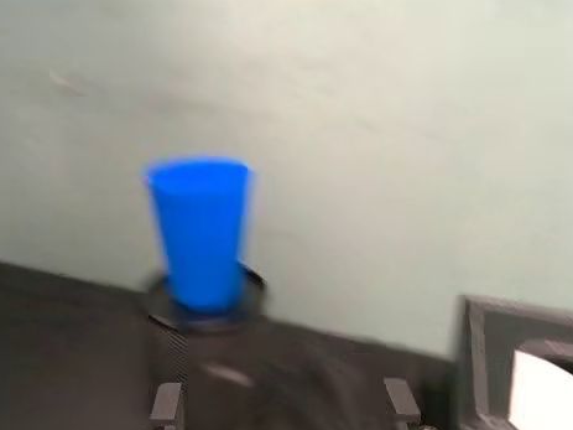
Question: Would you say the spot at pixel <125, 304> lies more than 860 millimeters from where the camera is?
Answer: No

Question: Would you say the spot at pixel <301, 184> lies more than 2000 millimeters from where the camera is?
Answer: No

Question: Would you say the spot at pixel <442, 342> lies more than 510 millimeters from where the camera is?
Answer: Yes

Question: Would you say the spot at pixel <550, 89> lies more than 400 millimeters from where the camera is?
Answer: Yes

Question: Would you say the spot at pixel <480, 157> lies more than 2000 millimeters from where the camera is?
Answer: No

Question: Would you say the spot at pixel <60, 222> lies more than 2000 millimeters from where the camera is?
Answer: No

